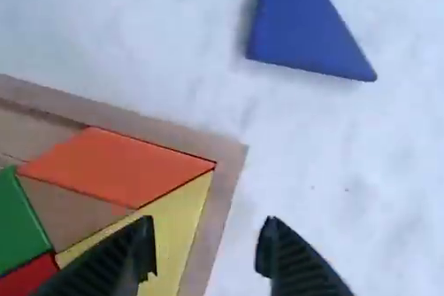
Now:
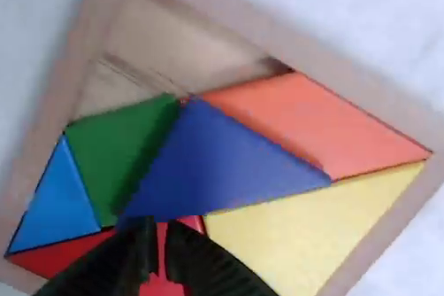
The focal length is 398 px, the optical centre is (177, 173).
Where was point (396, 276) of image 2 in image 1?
[251, 282]
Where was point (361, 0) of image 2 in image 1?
[131, 71]
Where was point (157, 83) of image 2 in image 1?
[3, 161]
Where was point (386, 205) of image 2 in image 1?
[199, 213]
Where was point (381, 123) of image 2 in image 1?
[168, 149]
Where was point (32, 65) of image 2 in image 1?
out of view
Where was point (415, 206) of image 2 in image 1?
[223, 209]
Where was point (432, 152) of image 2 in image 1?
[216, 162]
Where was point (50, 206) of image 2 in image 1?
out of view
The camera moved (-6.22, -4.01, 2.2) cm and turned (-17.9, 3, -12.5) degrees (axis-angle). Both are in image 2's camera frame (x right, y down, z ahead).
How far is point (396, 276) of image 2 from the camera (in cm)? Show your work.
Same point in image 1: (251, 282)
Lens distortion: small
With the camera's turn undone = (251, 282) rotated by (17.9, -3, 12.5) degrees = (216, 166)
Disparity in x = 216 - 396 = -180 px
Pixels from centre = 216 - 177 = 39 px
Depth = (focal length · move right - pixels from centre · move ahead) / disparity = (398 · (-6.22) - 39 · 2.2) / (-180) = (-2475.56 - 85.8) / (-180) = -2561.36 / (-180) = 14.2 cm
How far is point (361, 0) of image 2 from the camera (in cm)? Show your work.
Same point in image 1: (131, 71)
Lens distortion: small
With the camera's turn undone = (131, 71) rotated by (17.9, -3, 12.5) degrees = (143, -90)
Disparity in x = 143 - 361 = -218 px
Pixels from centre = 143 - 177 = -34 px
Depth = (focal length · move right - pixels from centre · move ahead) / disparity = (398 · (-6.22) - (-34) · 2.2) / (-218) = (-2475.56 - (-74.8)) / (-218) = -2400.76 / (-218) = 11.0 cm
